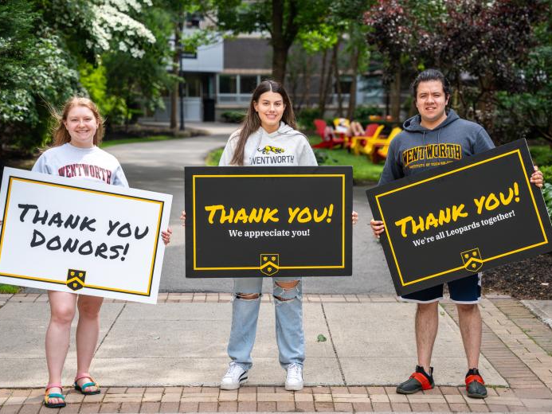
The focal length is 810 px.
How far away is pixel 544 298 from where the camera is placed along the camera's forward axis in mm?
7321

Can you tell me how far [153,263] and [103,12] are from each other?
10642mm

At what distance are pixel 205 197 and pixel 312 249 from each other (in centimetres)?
70

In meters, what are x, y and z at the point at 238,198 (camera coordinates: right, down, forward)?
(-0.22, -0.05, 4.74)

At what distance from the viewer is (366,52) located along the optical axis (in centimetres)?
3386

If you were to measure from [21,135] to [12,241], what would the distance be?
41.2 feet

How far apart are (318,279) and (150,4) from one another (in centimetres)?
859

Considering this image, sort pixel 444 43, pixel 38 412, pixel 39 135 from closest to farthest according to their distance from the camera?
pixel 38 412 < pixel 444 43 < pixel 39 135

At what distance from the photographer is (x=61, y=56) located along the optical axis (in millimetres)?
14104

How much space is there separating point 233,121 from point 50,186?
4893 cm

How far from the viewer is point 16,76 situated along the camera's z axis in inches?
335

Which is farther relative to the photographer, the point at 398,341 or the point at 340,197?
the point at 398,341

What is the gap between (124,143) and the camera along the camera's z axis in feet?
95.3

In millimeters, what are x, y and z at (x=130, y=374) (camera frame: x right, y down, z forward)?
(-938, 1079, 5192)

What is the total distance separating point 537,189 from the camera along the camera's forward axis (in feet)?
15.4

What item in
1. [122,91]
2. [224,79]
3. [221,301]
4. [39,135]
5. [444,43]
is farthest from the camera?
[224,79]

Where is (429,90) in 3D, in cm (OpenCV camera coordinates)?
(89, -67, 466)

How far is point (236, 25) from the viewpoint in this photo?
1000 inches

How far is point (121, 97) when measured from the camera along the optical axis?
32572 mm

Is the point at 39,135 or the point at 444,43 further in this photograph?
the point at 39,135

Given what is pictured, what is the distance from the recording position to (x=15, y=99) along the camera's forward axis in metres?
12.0

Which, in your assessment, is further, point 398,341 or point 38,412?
point 398,341

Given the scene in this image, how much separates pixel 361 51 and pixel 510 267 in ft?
95.4
